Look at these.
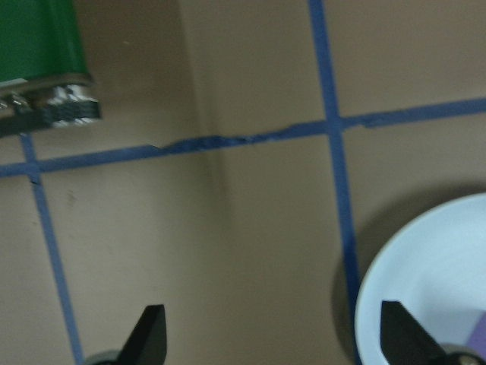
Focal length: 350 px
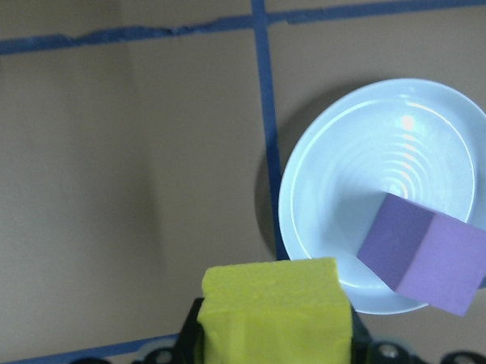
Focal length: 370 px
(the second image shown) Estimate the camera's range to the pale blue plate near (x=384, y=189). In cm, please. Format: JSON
{"answer_cm": 30.0}

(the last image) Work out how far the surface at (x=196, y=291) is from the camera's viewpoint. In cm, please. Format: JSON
{"answer_cm": 30.2}

